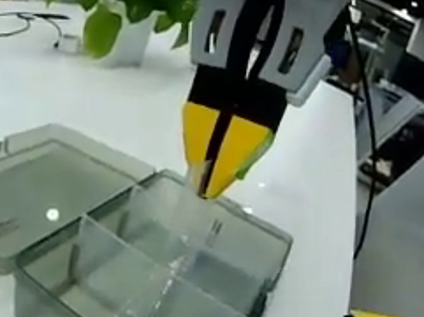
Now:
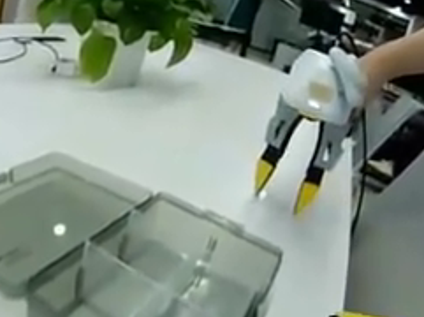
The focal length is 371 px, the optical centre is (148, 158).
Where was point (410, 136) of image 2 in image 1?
[411, 138]
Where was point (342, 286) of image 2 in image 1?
[348, 279]
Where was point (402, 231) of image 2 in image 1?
[410, 226]
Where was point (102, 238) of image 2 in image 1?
[101, 214]
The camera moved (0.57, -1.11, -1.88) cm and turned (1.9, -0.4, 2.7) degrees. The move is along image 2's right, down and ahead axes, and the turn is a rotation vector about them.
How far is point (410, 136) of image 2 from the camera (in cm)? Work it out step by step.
In image 1: (411, 138)
Lens distortion: too large to triangulate
Depth by eye ≈ 223.1 cm
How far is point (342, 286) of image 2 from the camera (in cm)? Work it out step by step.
In image 1: (348, 279)
Lens distortion: too large to triangulate
Depth by eye ≈ 31.5 cm
